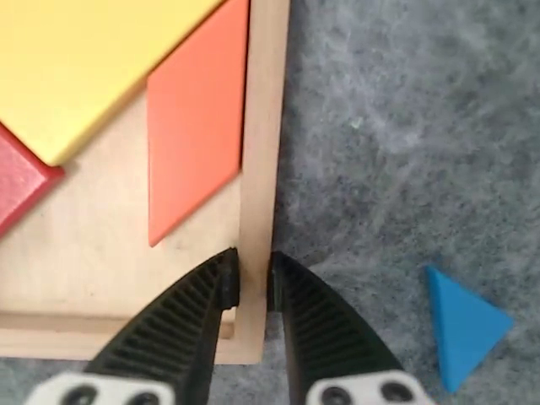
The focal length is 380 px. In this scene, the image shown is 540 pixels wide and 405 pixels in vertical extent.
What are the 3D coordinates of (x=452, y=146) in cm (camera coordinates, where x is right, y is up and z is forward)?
(5.4, 1.8, 11.9)

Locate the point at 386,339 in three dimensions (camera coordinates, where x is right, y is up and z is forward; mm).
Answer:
(39, -49, 136)

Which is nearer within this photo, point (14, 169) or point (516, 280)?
point (14, 169)

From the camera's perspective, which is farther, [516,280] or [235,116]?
[516,280]

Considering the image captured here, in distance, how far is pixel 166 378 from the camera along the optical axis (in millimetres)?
76

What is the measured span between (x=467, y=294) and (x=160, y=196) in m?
0.104

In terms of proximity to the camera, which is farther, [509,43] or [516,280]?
[516,280]

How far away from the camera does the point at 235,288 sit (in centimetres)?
11.4

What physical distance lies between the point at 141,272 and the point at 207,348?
4.5cm

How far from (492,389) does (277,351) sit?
0.082m

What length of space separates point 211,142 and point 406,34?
6.4 cm

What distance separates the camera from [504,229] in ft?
0.418

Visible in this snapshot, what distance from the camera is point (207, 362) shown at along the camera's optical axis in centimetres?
9.3

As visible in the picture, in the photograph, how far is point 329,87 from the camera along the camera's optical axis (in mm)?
112

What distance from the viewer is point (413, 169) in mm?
120

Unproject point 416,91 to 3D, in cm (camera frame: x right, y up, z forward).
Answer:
(4.1, 3.3, 11.4)

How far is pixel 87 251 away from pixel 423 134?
112 millimetres

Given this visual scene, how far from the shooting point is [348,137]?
11.6 cm

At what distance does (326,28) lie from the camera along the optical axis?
0.109m

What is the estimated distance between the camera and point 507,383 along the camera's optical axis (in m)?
0.142

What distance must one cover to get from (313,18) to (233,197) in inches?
2.28
